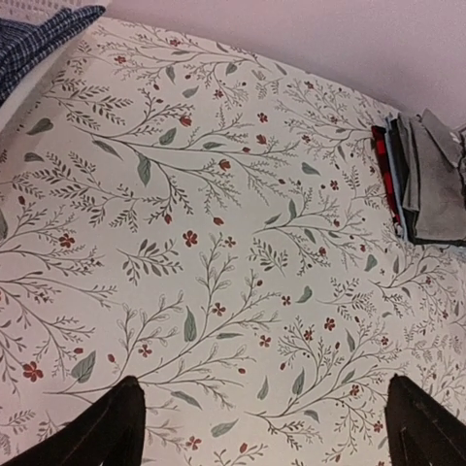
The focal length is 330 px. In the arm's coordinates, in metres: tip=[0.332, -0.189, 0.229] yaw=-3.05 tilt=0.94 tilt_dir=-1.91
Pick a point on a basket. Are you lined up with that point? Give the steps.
Basket: at (8, 111)
Where the gripper would land if lowered straight down: (144, 363)
Gap right in the image ≈ -0.151 m
Gap up in the image ≈ 0.163 m
Image right, in the arm's axes = (cos(yaw), sin(yaw)) = (cos(-3.05), sin(-3.05)) = (-0.996, -0.091)
Image up, in the arm's axes = (-sin(yaw), cos(yaw)) = (0.091, -0.996)
Move = gap right * image right + gap up * image up = -0.151 * (-0.996, -0.091) + 0.163 * (0.091, -0.996) = (0.165, -0.149) m
Goal = tip + move = (0.332, -0.189) + (0.165, -0.149) = (0.497, -0.338) m
Distance to move = sqrt(0.165^2 + (-0.149)^2) = 0.222 m
Lined up (within 0.02 m)? 0.222 >= 0.02, so no
